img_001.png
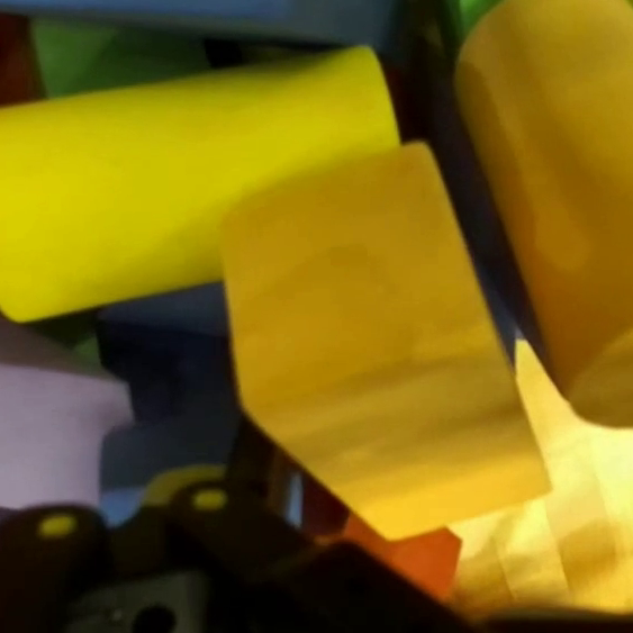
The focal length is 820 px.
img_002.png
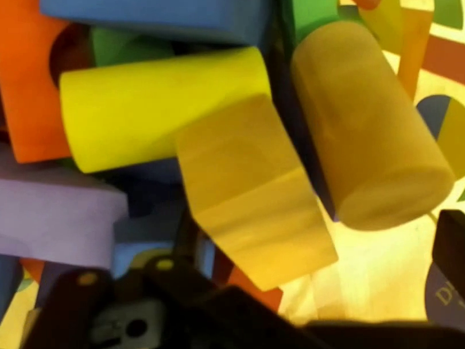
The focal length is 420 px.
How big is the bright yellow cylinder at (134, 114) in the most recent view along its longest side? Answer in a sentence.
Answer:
The physical length of the bright yellow cylinder at (134, 114) in the most recent view comes to roughly 72 millimetres.
